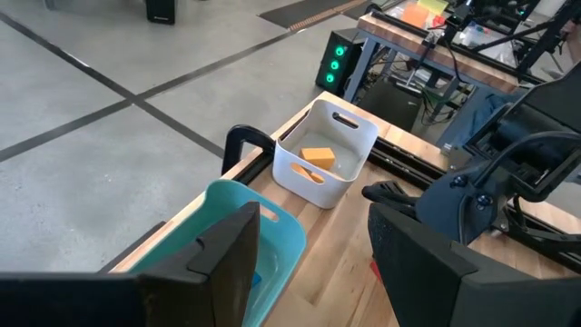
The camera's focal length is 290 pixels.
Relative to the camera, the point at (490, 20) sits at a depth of 5.0 ft.
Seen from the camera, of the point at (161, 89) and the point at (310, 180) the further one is the point at (161, 89).
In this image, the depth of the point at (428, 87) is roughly 7.9 ft.
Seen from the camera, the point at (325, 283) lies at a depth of 1.3 ft.
